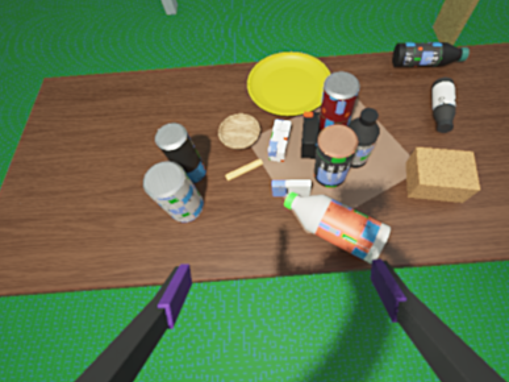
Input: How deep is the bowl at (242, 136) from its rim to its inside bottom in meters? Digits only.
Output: 0.02
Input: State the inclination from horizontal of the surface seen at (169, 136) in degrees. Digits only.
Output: 0
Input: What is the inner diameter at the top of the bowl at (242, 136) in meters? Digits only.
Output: 0.08
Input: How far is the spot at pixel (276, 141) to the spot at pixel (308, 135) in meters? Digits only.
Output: 0.07
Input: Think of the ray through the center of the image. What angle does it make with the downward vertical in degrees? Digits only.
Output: 26
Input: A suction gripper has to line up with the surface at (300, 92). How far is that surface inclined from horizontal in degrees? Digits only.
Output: 0
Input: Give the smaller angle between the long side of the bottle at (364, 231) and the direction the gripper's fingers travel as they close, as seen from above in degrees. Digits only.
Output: 31
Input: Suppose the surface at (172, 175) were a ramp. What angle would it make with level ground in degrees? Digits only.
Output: 1
